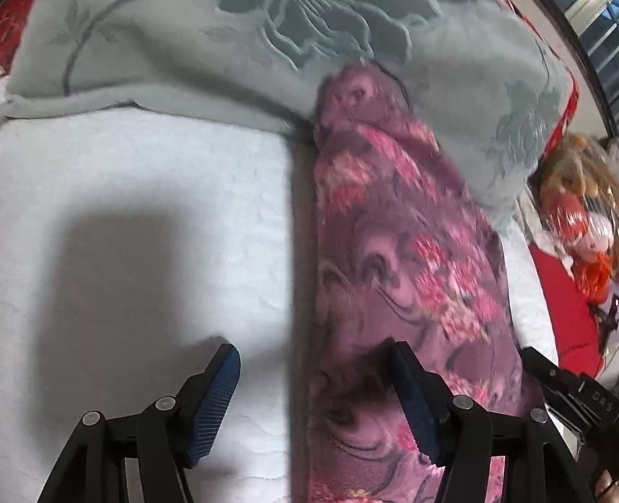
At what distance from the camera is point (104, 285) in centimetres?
11.5

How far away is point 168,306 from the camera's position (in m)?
0.13

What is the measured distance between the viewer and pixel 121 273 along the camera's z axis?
124mm

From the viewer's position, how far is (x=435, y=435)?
0.06 metres

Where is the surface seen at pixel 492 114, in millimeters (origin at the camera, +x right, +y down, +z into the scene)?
(144, -112, 167)

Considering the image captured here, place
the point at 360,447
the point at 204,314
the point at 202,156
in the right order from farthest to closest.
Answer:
the point at 202,156, the point at 204,314, the point at 360,447

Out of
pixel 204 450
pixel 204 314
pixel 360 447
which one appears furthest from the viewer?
pixel 204 314

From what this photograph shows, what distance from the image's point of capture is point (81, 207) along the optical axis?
12.8cm

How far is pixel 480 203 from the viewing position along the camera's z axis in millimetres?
222

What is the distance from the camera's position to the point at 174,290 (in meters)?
0.13

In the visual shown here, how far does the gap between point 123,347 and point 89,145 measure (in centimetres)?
15.4

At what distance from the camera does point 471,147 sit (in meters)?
0.18

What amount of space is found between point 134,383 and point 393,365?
0.12 m

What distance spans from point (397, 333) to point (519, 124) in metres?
0.22

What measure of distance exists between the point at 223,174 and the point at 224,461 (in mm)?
177

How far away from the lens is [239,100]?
21.1cm

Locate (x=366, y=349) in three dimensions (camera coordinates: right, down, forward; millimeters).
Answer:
(24, 42, 112)

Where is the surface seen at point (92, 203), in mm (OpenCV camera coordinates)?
(-134, -33, 133)

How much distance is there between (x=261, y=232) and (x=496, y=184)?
0.21 m

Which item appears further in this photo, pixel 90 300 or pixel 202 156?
pixel 202 156

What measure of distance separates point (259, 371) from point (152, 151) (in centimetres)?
16.7

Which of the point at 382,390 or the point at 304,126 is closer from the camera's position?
the point at 382,390

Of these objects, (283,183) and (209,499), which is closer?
(209,499)
